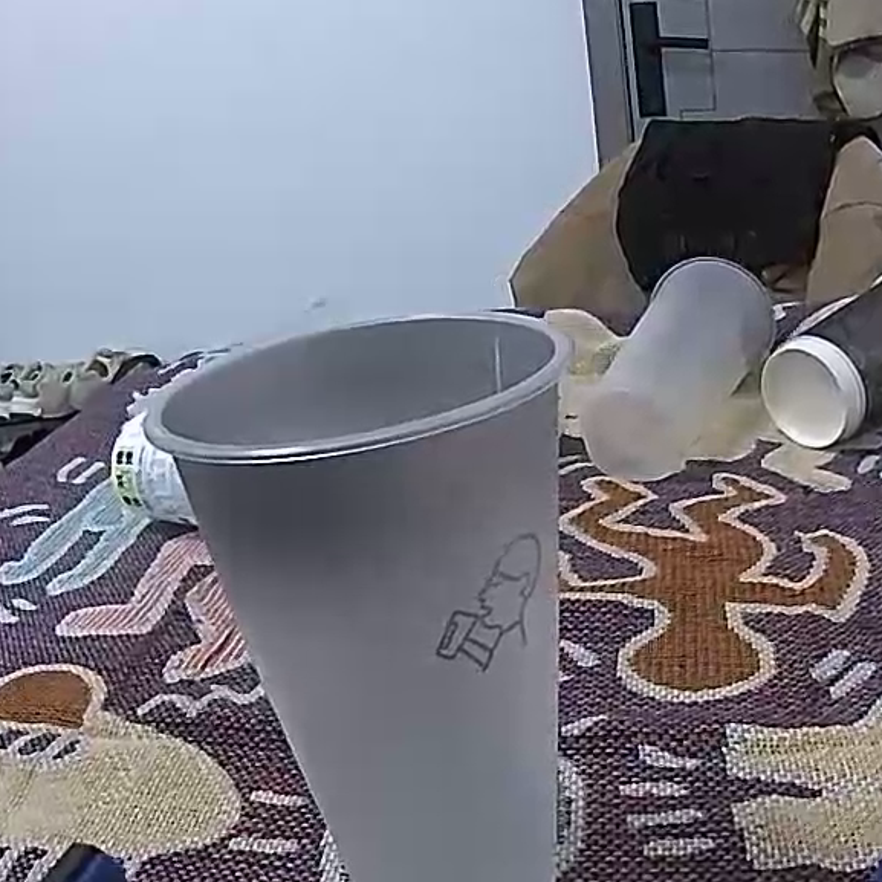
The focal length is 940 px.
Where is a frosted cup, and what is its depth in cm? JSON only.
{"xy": [364, 476], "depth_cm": 15.6}
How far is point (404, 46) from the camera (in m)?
1.685
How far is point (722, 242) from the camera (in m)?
1.069
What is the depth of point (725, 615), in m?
0.369
